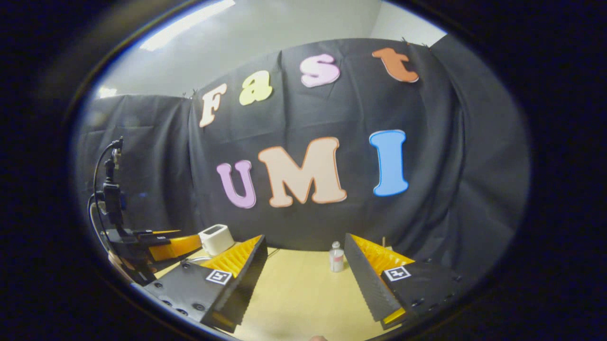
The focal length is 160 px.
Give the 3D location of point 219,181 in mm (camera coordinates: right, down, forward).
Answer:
(-500, 45, 798)

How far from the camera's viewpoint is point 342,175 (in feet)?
2.070

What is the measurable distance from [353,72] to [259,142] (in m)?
0.592

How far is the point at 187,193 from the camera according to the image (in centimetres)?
88.7

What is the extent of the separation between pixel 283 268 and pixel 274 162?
596 mm

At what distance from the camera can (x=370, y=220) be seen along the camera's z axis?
0.635m

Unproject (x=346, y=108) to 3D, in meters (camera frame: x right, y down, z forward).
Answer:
(0.182, -0.317, 0.573)

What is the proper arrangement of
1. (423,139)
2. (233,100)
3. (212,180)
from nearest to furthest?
(423,139)
(233,100)
(212,180)

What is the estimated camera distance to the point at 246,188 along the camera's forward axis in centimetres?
74.5

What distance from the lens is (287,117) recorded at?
641mm

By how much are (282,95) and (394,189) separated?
0.709 m

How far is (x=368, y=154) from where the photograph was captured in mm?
588

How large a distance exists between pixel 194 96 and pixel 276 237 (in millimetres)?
1251

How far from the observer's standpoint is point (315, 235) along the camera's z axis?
2.353 ft

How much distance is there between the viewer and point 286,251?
77.3cm

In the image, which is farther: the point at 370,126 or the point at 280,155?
the point at 280,155

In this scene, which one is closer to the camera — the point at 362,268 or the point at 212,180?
the point at 362,268

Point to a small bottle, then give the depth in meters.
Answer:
(336, 258), 0.518 meters
